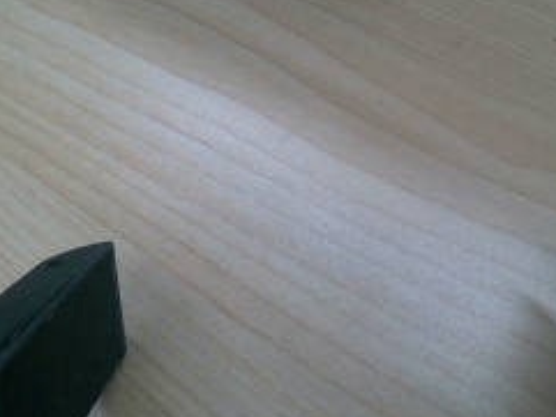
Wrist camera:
> Find out if the bench at (296, 123) is farther than 300 mm from the camera
No.
> Between the spot at pixel (236, 137) and the bench at (296, 123), how far is it? No need to be exact.
16 mm.
> How far away does the spot at pixel (42, 19) sit from the point where this was shot? No need to be exact.
157 mm.
> Along the viewing direction, how far away is the spot at pixel (547, 231)? No need to be exact.
117 mm.
> From where this photo was taken, how far away is the spot at pixel (236, 137)? No need to be exact.
133 mm.
